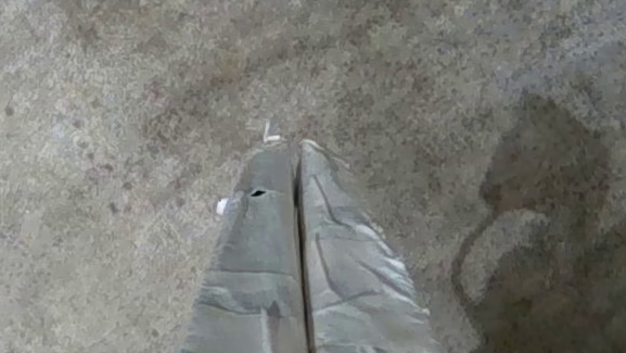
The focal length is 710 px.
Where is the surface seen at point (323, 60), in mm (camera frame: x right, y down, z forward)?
(5, -89, 550)

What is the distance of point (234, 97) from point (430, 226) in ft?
0.600

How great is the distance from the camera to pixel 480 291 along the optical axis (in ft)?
1.869

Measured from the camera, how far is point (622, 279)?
579 millimetres

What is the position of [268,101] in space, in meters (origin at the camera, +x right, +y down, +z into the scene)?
(-0.037, -0.057, 0.548)

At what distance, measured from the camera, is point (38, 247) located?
53.5 cm

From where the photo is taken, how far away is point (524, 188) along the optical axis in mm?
569

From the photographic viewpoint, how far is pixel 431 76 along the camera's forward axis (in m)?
0.559

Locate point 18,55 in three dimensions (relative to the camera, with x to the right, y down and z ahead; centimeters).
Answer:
(-23.2, -9.4, 52.9)

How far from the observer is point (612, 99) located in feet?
1.876

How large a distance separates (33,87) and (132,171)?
103 mm

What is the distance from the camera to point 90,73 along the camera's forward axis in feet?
1.753

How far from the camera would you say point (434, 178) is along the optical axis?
22.13 inches

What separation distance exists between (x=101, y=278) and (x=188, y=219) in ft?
0.276

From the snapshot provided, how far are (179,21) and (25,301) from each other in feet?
0.834

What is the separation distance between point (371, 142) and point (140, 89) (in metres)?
0.185

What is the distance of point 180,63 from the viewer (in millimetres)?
540
